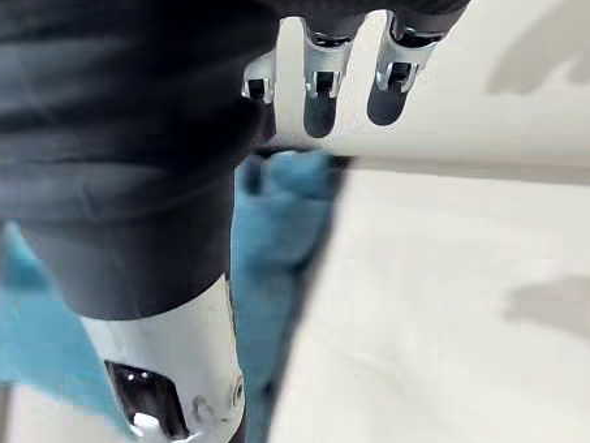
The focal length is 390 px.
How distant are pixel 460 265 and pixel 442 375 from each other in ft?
0.308

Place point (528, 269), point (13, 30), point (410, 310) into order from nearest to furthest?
1. point (13, 30)
2. point (528, 269)
3. point (410, 310)

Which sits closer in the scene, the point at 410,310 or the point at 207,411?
the point at 207,411

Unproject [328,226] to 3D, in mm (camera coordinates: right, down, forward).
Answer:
(41, 5, 488)

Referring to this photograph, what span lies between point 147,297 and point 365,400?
1.287 feet

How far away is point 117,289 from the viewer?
6.1 centimetres

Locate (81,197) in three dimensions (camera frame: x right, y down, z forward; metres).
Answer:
(-0.030, -0.003, 0.052)

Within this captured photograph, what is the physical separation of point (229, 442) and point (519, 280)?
0.280 m

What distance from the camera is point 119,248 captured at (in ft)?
0.188

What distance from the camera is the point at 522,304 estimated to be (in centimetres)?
30.2

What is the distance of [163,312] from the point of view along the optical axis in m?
0.065

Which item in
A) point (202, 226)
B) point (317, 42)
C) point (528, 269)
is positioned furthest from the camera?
point (528, 269)

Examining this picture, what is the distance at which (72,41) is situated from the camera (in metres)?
0.042

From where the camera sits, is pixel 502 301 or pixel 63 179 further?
pixel 502 301

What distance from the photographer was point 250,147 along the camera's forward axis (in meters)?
0.064

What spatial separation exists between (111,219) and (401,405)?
378 millimetres

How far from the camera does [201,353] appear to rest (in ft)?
0.241

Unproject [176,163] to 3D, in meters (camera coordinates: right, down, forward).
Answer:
(-0.017, -0.008, 0.054)

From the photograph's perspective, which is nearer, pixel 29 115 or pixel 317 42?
pixel 29 115

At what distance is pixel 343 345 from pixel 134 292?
408 millimetres

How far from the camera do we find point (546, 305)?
0.948 ft

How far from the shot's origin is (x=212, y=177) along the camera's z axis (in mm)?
59
